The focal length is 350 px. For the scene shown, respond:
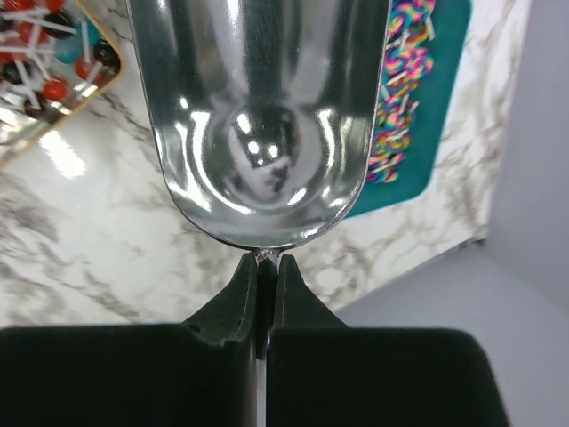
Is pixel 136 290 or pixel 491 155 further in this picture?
pixel 491 155

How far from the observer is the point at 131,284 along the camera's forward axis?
0.351 metres

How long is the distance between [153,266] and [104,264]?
44 mm

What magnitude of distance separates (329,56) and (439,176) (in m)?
0.396

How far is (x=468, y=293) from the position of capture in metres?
0.553

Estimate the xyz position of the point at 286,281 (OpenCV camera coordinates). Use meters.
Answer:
(0.000, 0.021, 0.109)

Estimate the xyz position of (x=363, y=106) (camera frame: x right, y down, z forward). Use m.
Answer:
(0.021, -0.030, 0.095)

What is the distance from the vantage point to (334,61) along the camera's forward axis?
8.9 centimetres

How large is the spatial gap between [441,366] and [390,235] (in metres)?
0.456

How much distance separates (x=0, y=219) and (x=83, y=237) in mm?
59

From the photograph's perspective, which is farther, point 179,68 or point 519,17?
point 519,17

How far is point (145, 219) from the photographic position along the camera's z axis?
317mm

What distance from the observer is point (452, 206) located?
0.487 m

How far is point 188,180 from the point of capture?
0.321 ft

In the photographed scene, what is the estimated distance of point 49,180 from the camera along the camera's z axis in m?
0.267

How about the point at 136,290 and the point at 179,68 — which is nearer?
the point at 179,68

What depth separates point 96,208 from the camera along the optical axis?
294 mm

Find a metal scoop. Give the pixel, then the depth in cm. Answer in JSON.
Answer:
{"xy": [262, 116], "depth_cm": 9.7}
